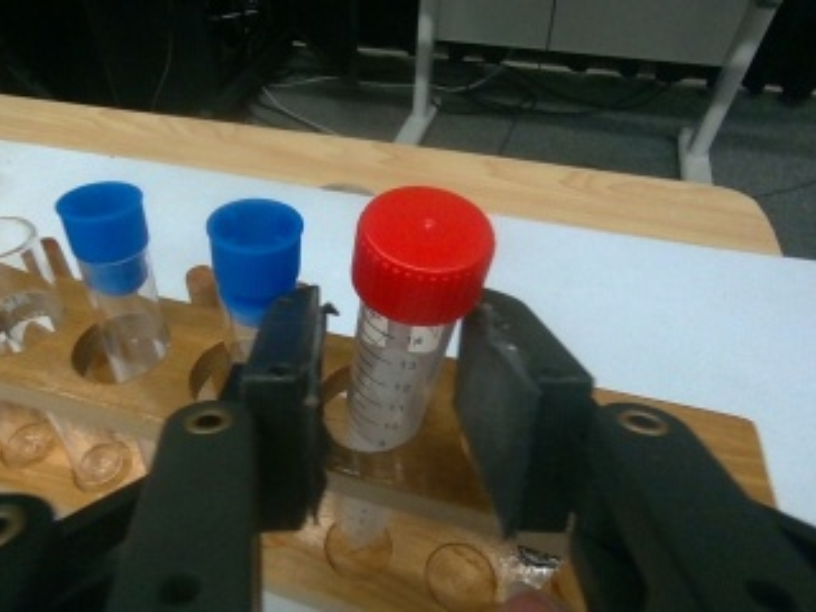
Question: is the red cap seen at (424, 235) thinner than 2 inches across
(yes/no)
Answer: yes

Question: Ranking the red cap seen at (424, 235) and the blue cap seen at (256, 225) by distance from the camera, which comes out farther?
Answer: the blue cap

